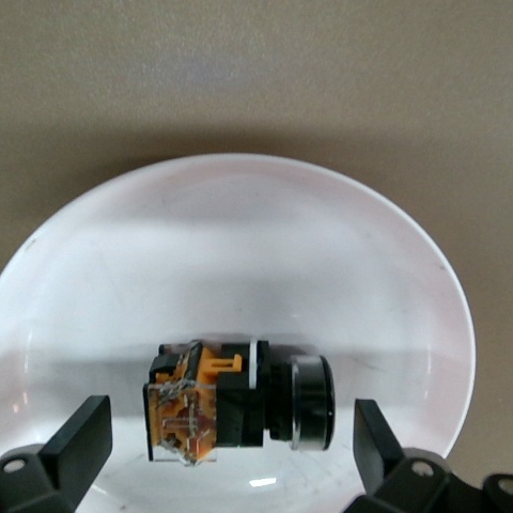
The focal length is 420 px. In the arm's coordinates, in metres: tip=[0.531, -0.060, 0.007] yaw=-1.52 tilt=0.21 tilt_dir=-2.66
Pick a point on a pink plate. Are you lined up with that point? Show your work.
Pink plate: at (110, 290)
Going straight down, the gripper lands at: (236, 408)
Offset right in the picture: about -0.046 m
Offset up in the picture: about 0.048 m
Picture right, in the arm's axes = (cos(yaw), sin(yaw)) = (cos(-1.52), sin(-1.52)) = (0.051, -0.999)
Picture up, in the arm's axes = (-sin(yaw), cos(yaw)) = (0.999, 0.051)
Move = offset right * picture right + offset up * picture up = -0.046 * (0.051, -0.999) + 0.048 * (0.999, 0.051) = (0.046, 0.048) m
Target = tip + move = (0.531, -0.060) + (0.046, 0.048) = (0.577, -0.012) m
Length of the move = sqrt(0.046^2 + 0.048^2) = 0.066 m
Lined up (within 0.02 m)? 0.066 >= 0.02, so no
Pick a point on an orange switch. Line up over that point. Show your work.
Orange switch: at (237, 403)
Going straight down, the gripper lands at: (236, 408)
Offset right in the picture: about 0.000 m
Offset up in the picture: about 0.016 m
Picture right, in the arm's axes = (cos(yaw), sin(yaw)) = (cos(-1.52), sin(-1.52)) = (0.051, -0.999)
Picture up, in the arm's axes = (-sin(yaw), cos(yaw)) = (0.999, 0.051)
Move = offset right * picture right + offset up * picture up = 0.000 * (0.051, -0.999) + 0.016 * (0.999, 0.051) = (0.016, 0.001) m
Target = tip + move = (0.531, -0.060) + (0.016, 0.001) = (0.547, -0.059) m
Length of the move = sqrt(0.016^2 + 0.001^2) = 0.016 m
Lined up before moving (within 0.02 m)? 0.016 < 0.02, so yes
